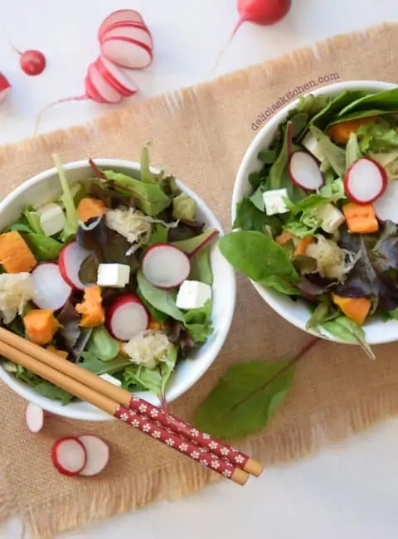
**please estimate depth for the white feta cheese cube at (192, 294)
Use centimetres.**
Approximately 70.9 cm.

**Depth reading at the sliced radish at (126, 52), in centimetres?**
Approximately 77.7 cm.

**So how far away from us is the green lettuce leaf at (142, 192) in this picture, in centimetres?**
Approximately 70.1 cm.

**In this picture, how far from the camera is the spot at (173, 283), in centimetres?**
Approximately 71.5 cm.

